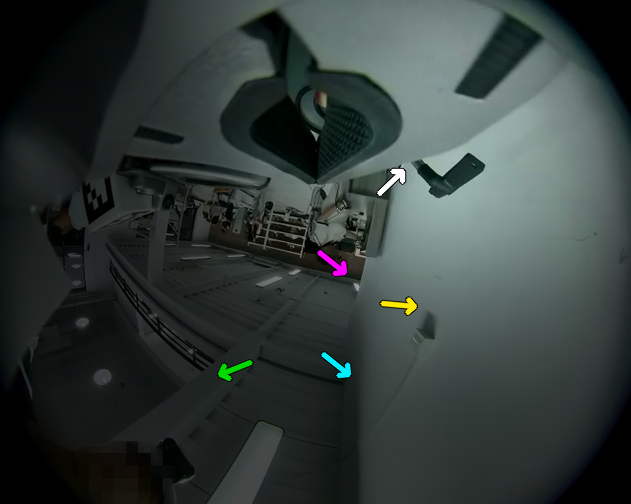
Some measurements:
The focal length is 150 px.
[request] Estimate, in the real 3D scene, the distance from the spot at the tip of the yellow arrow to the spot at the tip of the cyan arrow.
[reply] 133.8 cm
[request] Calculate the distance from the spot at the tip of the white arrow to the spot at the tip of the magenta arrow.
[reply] 360.1 cm
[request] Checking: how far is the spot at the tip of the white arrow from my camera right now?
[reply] 119.0 cm
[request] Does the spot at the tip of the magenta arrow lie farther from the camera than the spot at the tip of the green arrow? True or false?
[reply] True
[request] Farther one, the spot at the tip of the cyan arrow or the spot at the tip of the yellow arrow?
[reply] The spot at the tip of the cyan arrow
